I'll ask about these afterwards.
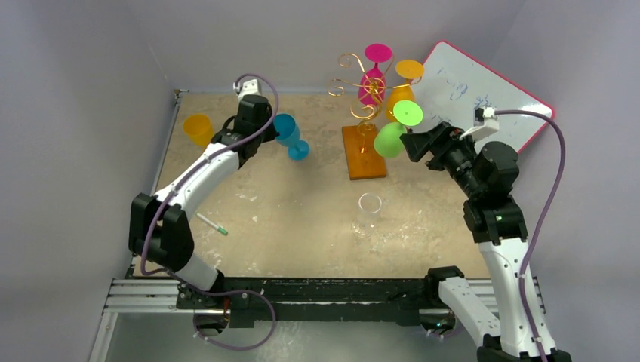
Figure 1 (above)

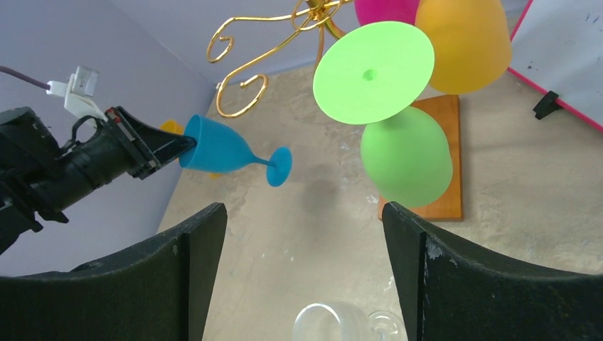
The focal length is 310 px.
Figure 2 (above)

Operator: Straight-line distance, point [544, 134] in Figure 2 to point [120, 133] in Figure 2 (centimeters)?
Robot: 56.9
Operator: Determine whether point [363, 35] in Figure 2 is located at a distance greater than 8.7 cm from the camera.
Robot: yes
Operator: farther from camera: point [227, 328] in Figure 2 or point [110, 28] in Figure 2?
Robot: point [110, 28] in Figure 2
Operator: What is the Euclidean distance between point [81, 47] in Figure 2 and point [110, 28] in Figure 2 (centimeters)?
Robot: 9.4
